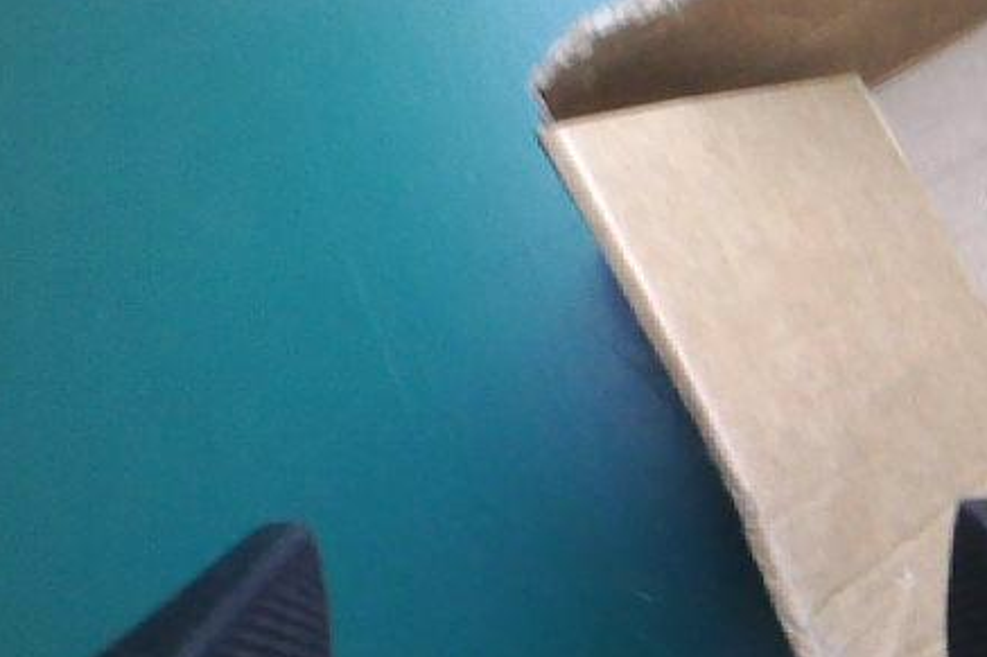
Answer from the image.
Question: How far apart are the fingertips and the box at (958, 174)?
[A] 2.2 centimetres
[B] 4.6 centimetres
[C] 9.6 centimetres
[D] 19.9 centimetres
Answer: D

